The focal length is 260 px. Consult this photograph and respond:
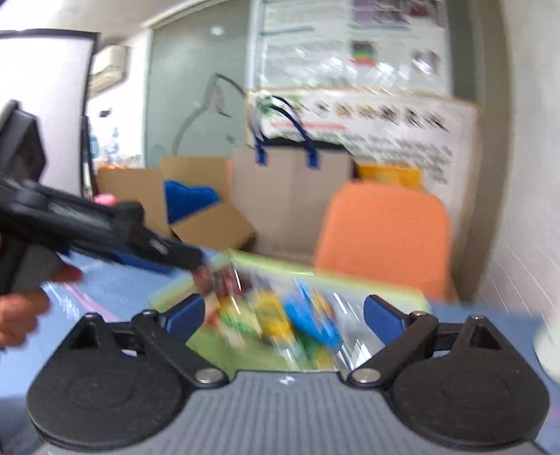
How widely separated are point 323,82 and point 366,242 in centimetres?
68.1

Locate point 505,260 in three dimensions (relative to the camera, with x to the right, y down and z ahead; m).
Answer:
(0.773, 0.108, 0.671)

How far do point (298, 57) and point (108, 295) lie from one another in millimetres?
1076

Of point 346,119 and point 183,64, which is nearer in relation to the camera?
point 346,119

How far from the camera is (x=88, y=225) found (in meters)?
0.121

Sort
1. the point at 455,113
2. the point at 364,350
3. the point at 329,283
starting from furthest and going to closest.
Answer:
1. the point at 455,113
2. the point at 329,283
3. the point at 364,350

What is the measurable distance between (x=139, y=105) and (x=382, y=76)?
1501 millimetres

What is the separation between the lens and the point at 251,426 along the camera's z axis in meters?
0.040

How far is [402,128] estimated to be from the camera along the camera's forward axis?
34.46 inches

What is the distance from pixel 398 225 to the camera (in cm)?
66.1

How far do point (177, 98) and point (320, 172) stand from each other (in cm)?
103.5

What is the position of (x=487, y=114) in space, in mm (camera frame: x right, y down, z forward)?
(756, -426, 695)

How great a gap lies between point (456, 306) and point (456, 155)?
68.1 centimetres

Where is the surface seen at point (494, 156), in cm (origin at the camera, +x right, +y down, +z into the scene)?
(79.1, -27.2, 72.9)

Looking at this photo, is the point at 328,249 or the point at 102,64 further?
the point at 102,64

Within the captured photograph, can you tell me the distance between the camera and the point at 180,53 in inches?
48.66

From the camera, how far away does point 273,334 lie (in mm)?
249

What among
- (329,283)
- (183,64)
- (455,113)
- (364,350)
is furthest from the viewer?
(183,64)

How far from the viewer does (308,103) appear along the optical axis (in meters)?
1.011

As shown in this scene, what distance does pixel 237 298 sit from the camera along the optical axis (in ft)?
1.009

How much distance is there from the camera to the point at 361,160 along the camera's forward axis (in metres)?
0.991

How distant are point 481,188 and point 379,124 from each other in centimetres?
47.1
